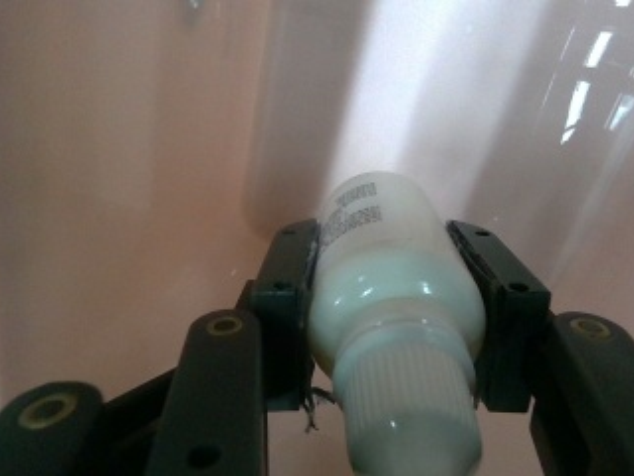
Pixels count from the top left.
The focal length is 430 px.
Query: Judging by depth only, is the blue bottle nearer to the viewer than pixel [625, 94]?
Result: can't see any blue bottle
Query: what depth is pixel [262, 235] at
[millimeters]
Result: 199 mm
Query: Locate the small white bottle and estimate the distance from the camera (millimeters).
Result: [393, 288], 74 mm
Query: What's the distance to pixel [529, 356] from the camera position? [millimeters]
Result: 75 mm
